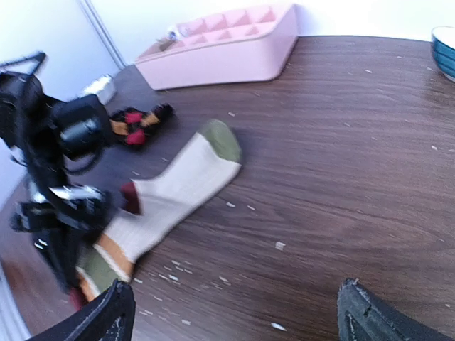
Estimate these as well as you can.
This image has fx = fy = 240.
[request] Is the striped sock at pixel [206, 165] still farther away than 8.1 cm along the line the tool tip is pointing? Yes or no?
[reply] Yes.
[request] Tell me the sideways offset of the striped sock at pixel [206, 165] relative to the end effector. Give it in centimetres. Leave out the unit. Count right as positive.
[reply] -3.0
